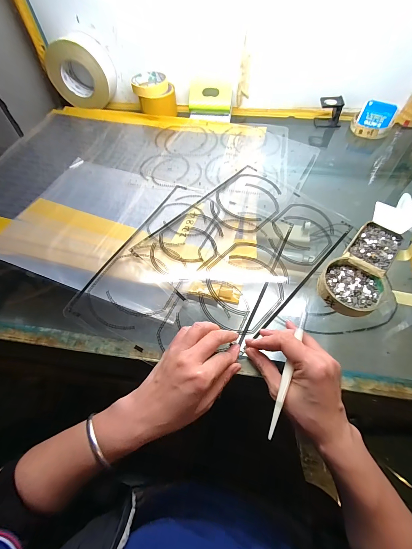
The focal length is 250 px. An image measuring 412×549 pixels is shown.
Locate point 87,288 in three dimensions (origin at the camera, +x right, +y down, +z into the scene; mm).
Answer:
(-166, 19, 355)

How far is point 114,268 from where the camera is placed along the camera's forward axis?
0.377 m

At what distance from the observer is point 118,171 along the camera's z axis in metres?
0.516

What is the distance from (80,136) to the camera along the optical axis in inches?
24.11

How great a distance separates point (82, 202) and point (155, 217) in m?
0.144

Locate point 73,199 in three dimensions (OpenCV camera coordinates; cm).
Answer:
(-24.3, -13.7, 46.5)

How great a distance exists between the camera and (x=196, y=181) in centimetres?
48.9

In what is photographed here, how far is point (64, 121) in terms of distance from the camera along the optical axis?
0.640 m

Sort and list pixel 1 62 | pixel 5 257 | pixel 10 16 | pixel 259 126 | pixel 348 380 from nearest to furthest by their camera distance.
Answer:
pixel 348 380 → pixel 5 257 → pixel 259 126 → pixel 10 16 → pixel 1 62

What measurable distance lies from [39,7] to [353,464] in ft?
3.133

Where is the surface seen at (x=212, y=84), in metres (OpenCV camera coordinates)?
(0.014, -0.434, 0.582)

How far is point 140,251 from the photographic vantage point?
0.389 m

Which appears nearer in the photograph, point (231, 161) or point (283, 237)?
point (283, 237)

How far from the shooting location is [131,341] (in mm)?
334

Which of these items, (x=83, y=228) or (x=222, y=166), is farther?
(x=222, y=166)

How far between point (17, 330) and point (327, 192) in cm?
76.5

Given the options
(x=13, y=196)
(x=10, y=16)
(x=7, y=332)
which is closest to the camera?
(x=7, y=332)

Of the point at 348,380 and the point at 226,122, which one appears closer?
the point at 348,380

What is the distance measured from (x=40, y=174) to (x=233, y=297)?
1.577 ft

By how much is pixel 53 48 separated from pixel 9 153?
0.829 ft

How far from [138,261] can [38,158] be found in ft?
1.301

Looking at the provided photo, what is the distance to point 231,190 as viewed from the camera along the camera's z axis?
46.7 cm

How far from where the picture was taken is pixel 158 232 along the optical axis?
415 millimetres
